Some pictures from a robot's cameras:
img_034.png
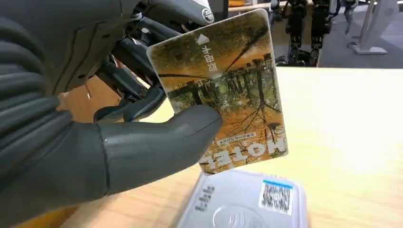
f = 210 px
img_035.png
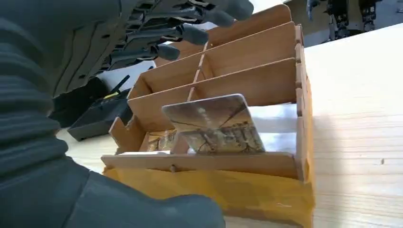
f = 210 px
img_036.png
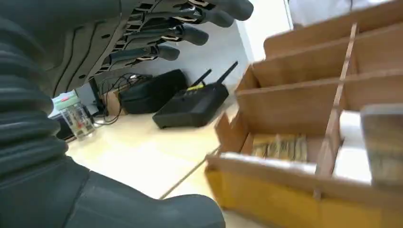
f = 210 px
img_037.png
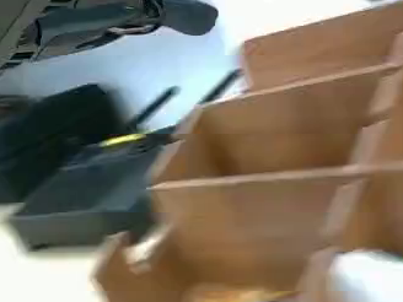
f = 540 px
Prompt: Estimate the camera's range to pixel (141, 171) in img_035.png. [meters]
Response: 0.20

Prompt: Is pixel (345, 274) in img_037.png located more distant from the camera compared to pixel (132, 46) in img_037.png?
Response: No

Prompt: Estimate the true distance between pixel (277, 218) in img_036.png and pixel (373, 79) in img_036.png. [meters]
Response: 0.12

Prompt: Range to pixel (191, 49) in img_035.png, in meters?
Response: 0.28

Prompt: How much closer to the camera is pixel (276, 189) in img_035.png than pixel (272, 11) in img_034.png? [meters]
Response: 1.84

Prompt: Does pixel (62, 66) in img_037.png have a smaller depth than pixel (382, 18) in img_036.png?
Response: No

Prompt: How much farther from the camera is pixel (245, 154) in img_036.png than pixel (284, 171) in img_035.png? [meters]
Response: 0.09

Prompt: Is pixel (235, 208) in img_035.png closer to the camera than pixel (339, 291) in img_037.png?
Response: No

